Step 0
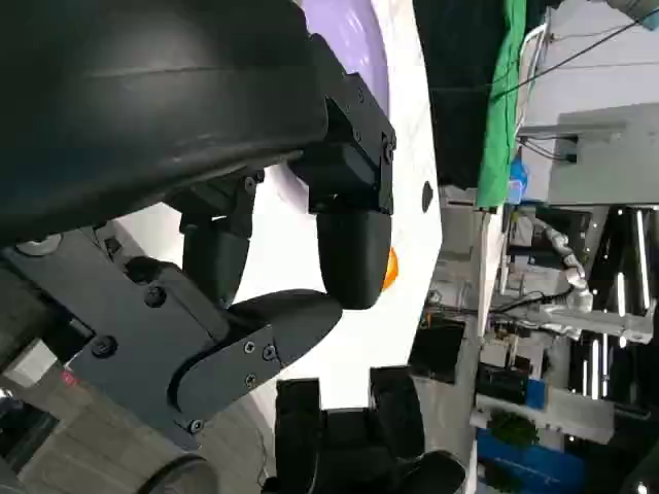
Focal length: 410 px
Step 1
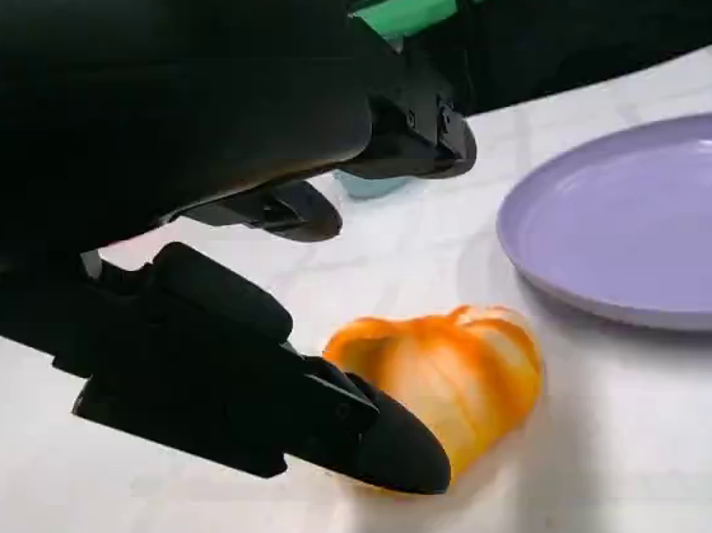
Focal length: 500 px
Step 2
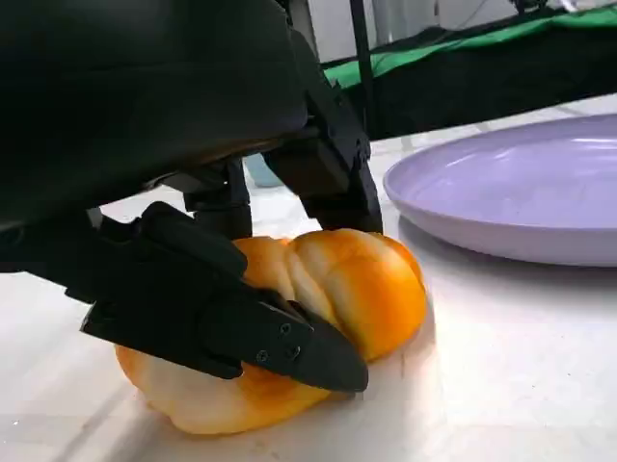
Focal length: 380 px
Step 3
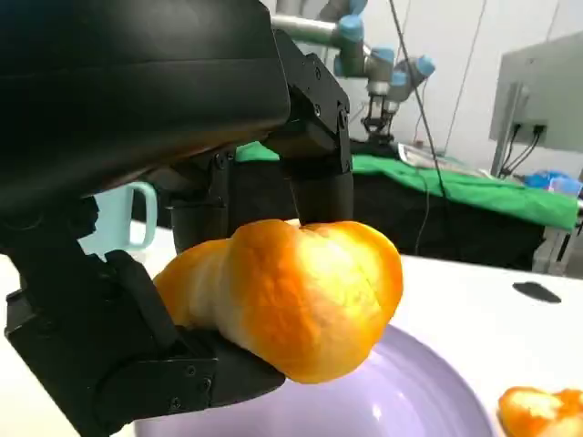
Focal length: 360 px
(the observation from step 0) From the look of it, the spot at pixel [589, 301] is 6.7 feet from the camera.
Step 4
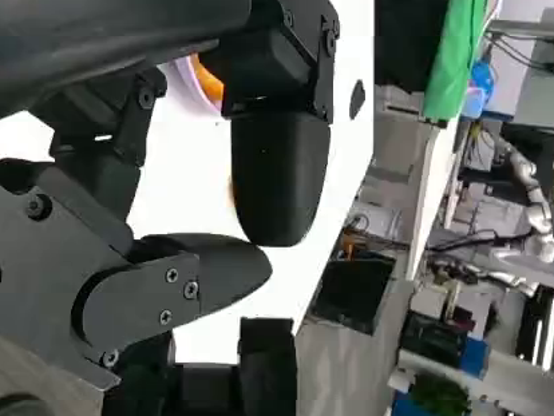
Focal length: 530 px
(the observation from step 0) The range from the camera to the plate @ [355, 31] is 1.2 feet.
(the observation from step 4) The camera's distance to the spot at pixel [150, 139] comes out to 1.0 feet.
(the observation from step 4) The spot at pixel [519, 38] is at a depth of 5.0 feet.
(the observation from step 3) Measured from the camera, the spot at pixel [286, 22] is 3.7 feet away.
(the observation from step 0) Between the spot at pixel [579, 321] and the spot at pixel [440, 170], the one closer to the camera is the spot at pixel [440, 170].
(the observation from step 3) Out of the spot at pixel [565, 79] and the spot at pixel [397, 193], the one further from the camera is the spot at pixel [565, 79].
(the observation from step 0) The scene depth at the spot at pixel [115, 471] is 3.3 feet.
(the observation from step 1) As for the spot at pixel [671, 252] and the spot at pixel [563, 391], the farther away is the spot at pixel [671, 252].
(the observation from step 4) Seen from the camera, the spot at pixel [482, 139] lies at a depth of 8.8 feet.
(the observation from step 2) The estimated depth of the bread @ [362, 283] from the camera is 0.4 feet.
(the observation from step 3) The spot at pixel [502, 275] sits 1.7 feet from the camera.
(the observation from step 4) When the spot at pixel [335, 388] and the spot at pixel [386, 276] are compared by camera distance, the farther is the spot at pixel [335, 388].
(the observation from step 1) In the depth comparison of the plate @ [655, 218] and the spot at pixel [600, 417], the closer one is the spot at pixel [600, 417].
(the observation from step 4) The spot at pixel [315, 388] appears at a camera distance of 10.3 feet.
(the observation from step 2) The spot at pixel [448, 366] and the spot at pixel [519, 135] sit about 0.8 feet from each other.
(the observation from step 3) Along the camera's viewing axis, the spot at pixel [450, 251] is 2.6 feet out.
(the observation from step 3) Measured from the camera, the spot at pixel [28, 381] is 0.7 feet away.
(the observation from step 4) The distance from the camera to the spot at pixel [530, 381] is 15.8 feet.
